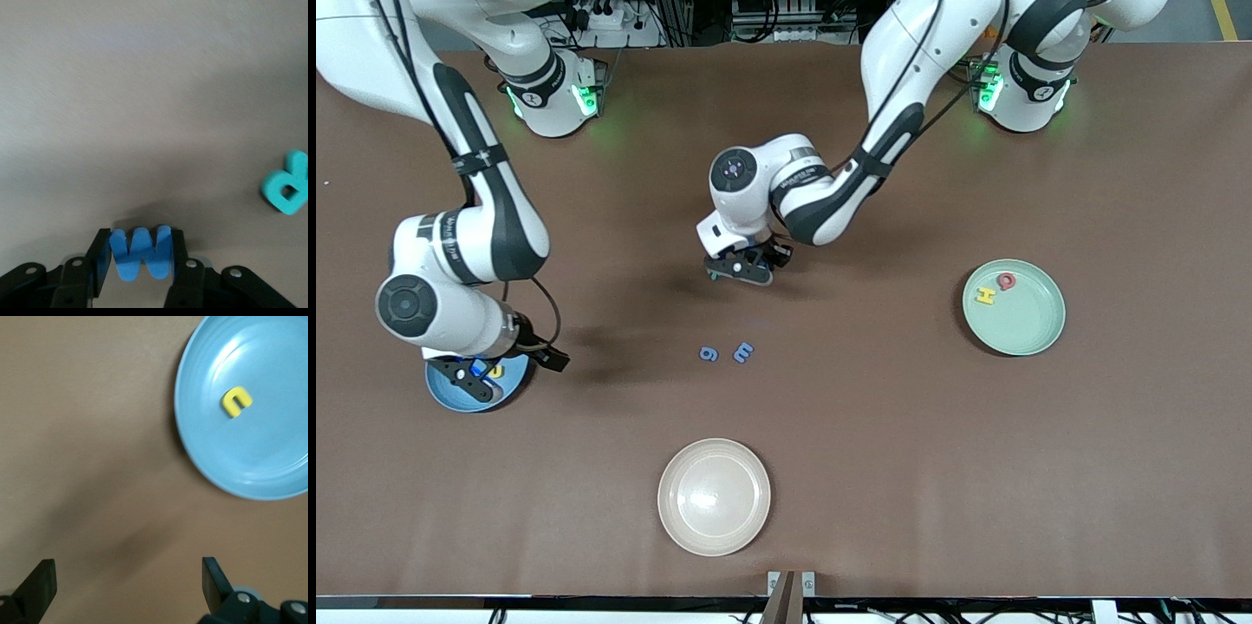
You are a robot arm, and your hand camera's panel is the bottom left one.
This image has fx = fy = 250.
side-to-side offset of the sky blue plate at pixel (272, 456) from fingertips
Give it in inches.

Right 5.7 in.

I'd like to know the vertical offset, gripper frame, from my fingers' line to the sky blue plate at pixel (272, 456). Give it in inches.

Up 2.5 in.

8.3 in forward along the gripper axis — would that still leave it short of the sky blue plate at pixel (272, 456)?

Nope.

